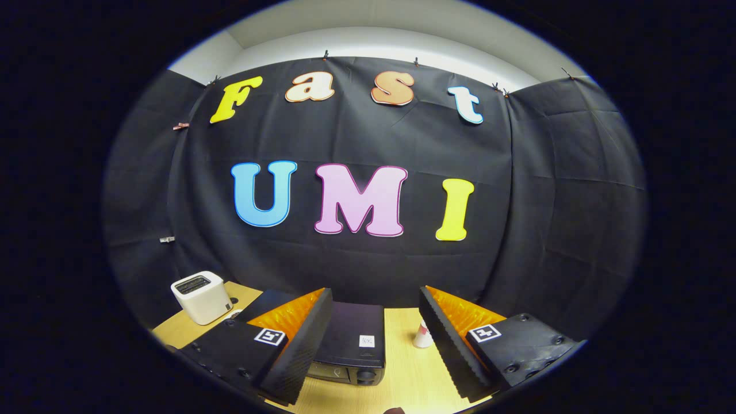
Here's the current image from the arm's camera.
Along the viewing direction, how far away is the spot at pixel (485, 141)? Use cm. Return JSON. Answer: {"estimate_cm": 74.5}
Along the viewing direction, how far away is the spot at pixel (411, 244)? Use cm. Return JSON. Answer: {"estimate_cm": 79.2}
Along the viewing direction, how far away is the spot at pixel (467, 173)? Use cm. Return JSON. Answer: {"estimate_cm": 76.5}
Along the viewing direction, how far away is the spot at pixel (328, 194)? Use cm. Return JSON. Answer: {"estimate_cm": 73.1}
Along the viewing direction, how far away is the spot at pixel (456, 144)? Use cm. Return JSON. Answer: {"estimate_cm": 73.8}
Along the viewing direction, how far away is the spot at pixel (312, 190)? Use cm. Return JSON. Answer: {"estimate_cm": 72.3}
